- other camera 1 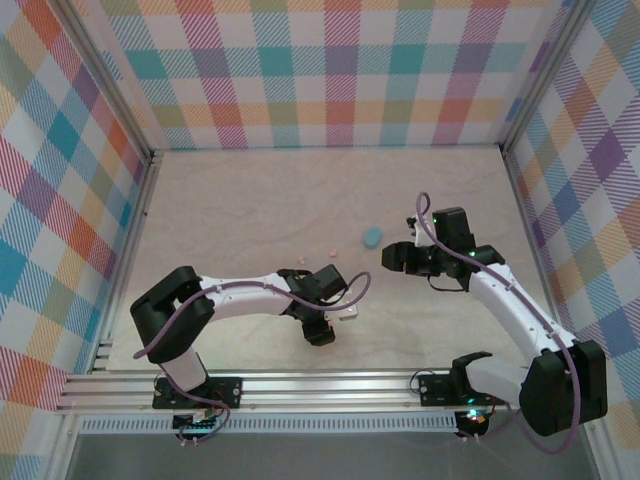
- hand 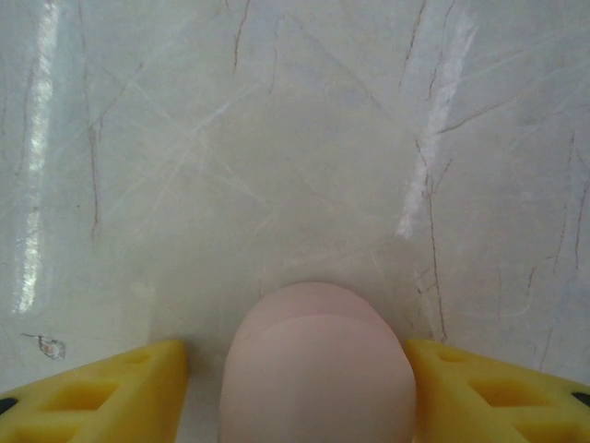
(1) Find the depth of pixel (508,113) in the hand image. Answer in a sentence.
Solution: Pixel (508,113) in the hand image sits about 8.5 centimetres away.
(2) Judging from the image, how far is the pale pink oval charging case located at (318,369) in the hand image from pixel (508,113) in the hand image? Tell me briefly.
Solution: Looks like 7.3 centimetres.
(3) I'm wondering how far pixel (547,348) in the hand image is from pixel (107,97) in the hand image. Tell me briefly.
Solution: Just about 12.9 centimetres.
